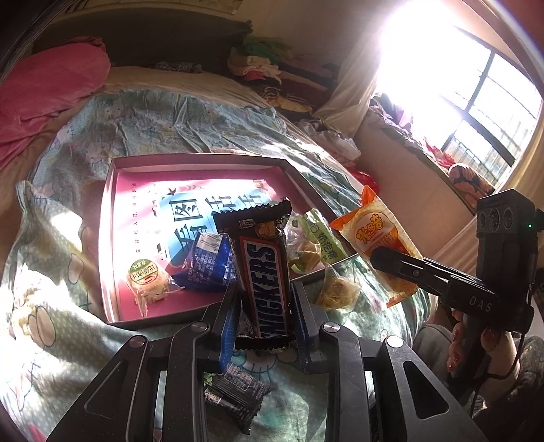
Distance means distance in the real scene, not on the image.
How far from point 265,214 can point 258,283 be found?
0.113 feet

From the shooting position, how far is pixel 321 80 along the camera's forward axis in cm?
150.5

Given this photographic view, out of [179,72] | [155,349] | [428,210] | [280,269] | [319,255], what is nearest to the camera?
[155,349]

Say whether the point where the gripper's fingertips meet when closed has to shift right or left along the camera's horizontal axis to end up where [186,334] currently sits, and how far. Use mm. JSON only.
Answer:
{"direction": "left", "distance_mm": 32}

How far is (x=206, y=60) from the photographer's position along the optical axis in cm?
129.4

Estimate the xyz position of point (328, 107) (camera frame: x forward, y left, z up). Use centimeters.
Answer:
(155.0, -53.1, 109.3)

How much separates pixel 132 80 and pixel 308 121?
1.334m

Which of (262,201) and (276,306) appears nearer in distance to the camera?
(276,306)

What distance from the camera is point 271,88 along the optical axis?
134.0cm

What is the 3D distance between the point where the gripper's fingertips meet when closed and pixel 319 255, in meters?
0.120

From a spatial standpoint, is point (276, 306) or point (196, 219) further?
point (196, 219)

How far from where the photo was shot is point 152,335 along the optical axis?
128mm

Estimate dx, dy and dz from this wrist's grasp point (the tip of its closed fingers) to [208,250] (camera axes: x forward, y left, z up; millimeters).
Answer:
(61, 55, 18)

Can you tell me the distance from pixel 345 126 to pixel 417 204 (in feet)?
2.946

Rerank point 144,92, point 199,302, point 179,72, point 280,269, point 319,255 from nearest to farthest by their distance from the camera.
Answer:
1. point 280,269
2. point 199,302
3. point 319,255
4. point 144,92
5. point 179,72

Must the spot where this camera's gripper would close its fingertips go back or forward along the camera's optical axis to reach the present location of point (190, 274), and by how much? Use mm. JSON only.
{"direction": "forward", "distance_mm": 46}

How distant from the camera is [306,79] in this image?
1458 millimetres

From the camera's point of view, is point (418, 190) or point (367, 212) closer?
point (367, 212)

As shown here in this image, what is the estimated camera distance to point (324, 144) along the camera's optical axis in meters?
1.373

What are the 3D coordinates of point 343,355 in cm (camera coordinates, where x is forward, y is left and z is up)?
(6.3, -2.7, -4.4)

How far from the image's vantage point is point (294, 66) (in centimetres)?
137.8

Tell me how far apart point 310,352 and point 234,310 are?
4.3 centimetres

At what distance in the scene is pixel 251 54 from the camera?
1.227m

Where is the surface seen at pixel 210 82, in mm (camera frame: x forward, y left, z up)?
(987, 337, 896)

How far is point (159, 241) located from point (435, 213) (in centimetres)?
168.2

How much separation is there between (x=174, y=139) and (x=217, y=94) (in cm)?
61.2

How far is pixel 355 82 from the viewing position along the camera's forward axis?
135.0 cm
